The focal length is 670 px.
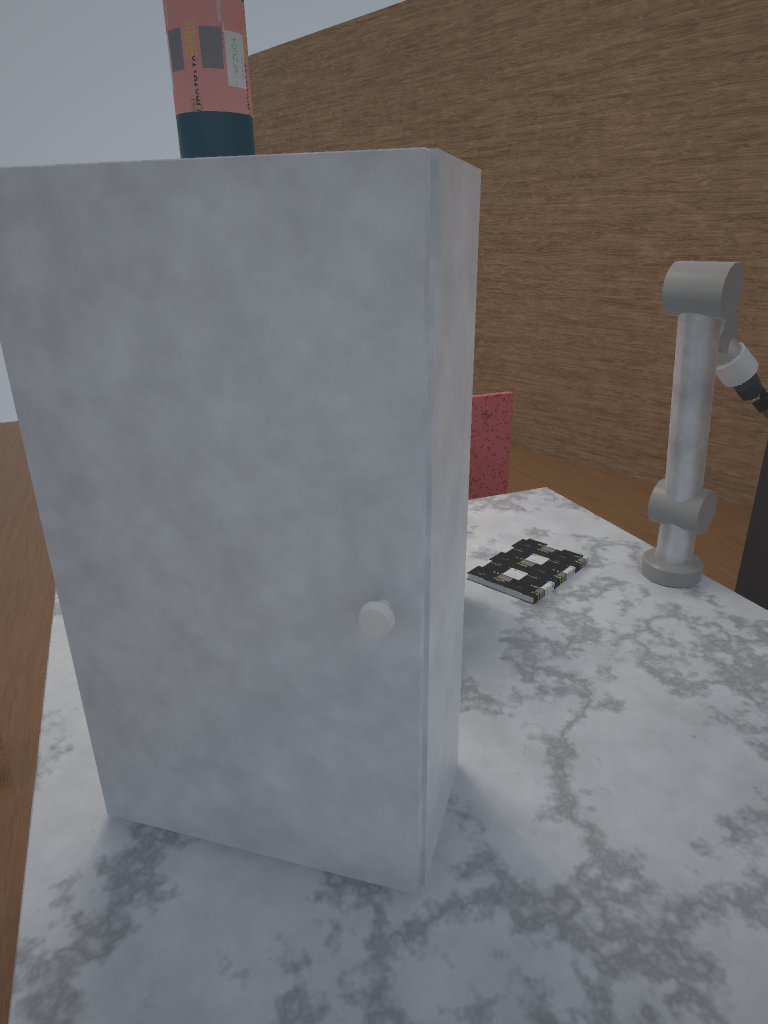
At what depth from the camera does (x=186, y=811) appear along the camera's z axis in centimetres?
69.1

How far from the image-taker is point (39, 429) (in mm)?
559

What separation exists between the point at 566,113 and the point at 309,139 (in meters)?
2.17

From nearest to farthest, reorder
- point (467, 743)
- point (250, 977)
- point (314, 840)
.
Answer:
point (250, 977) → point (314, 840) → point (467, 743)

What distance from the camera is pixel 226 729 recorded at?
2.064ft

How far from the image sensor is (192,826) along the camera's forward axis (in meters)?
0.70

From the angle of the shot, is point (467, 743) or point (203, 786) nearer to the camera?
point (203, 786)

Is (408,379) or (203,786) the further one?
(203,786)

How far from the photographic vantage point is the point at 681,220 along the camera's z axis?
312.2cm

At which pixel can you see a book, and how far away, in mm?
(528,570), 1222 mm

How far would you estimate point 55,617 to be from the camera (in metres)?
1.12

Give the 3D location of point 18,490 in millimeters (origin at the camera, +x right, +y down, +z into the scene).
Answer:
(-1955, -115, 3593)

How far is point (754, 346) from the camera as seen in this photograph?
3035 mm

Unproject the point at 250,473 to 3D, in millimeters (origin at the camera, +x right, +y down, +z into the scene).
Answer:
(-103, -30, 516)

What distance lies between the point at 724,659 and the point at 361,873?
63.5cm

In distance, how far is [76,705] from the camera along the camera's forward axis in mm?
907

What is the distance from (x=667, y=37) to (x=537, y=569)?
2.96 meters

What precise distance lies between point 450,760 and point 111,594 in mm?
398
